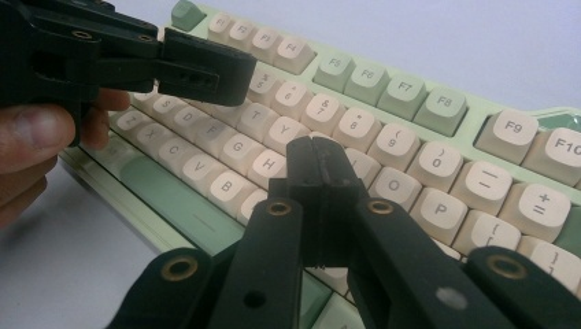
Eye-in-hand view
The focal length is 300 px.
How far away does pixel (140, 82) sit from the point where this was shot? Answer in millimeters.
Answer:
Around 111 millimeters
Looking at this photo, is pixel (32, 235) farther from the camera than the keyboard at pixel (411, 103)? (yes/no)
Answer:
Yes
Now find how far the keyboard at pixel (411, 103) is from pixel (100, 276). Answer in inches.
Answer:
Around 7 inches
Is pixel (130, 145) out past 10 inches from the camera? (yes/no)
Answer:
No
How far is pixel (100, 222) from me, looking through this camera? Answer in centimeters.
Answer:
Around 16 centimeters
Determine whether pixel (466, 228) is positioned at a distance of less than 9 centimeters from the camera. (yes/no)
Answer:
No
